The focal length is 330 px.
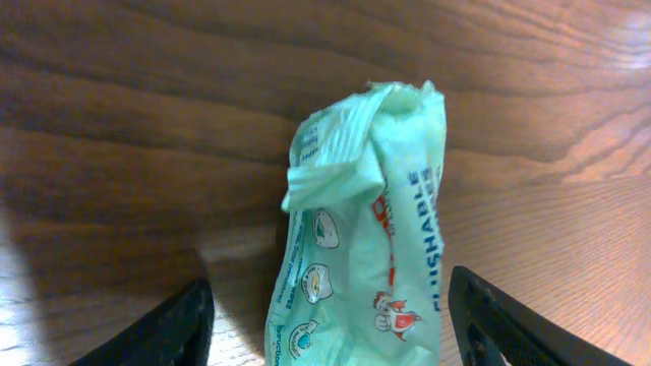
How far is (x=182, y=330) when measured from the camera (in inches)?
3.07

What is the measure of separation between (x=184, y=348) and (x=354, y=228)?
5.2cm

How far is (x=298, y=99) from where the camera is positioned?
0.344 feet

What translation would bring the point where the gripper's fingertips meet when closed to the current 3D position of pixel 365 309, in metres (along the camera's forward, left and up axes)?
(-0.006, -0.012, 0.000)

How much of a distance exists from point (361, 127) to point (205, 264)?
0.202 feet

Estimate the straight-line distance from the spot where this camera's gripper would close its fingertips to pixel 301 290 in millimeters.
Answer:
9

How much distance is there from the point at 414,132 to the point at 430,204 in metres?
0.019

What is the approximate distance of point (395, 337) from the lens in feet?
0.275

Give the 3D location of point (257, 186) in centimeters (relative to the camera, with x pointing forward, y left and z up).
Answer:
(10.2, 2.0, -0.2)

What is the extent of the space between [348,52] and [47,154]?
0.089 m

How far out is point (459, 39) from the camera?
0.139m

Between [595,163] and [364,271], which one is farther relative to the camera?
[595,163]

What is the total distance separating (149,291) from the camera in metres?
0.090

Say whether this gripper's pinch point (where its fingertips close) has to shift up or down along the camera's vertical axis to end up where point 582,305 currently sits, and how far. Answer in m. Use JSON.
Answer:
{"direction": "down", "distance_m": 0.060}

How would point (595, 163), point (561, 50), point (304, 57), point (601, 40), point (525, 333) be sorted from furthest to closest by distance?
point (595, 163) → point (601, 40) → point (561, 50) → point (304, 57) → point (525, 333)

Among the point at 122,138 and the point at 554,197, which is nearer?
the point at 122,138

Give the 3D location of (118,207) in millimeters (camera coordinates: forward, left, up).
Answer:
(83, 52, -7)

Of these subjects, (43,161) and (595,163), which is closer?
(43,161)

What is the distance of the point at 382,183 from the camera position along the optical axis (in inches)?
2.82

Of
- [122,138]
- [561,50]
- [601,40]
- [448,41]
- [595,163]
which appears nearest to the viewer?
[122,138]

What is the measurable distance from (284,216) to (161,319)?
0.047 meters

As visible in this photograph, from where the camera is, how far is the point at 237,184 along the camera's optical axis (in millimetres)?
99

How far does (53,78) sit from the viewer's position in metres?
0.073

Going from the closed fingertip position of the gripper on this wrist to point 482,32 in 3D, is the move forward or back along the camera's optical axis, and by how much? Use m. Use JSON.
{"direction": "forward", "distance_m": 0.051}

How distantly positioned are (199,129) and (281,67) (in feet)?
0.102

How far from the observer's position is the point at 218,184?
0.095 m

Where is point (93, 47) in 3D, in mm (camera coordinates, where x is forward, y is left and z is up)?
(76, 53, 31)
